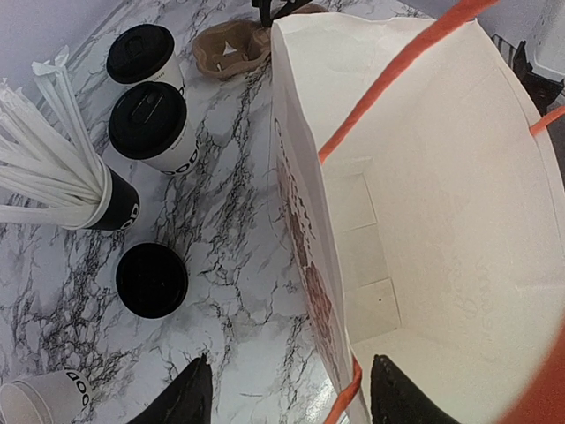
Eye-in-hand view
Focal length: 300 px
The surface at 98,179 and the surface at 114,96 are 220 mm apart.
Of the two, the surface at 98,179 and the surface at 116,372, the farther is the surface at 116,372.
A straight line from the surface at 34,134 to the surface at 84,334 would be 287 mm long.
